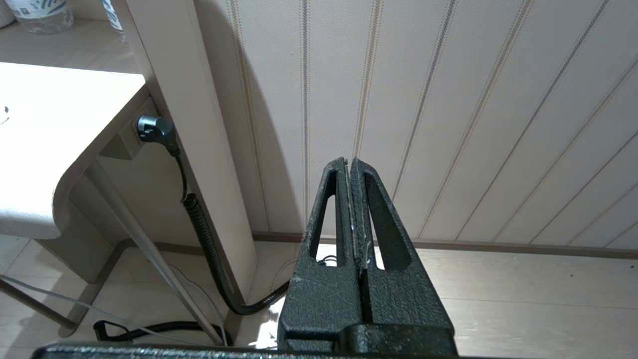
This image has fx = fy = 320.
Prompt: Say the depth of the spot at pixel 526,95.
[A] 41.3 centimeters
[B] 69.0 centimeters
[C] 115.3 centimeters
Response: [B] 69.0 centimeters

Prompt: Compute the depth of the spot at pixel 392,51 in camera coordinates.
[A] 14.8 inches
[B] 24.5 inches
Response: [B] 24.5 inches

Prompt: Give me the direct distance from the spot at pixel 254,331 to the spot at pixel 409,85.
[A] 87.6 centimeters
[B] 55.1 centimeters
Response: [A] 87.6 centimeters

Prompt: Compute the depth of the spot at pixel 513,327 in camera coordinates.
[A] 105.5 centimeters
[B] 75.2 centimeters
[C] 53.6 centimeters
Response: [A] 105.5 centimeters

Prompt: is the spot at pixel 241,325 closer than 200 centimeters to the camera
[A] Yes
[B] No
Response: [A] Yes

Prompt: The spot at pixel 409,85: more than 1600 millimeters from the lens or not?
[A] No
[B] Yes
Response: [A] No

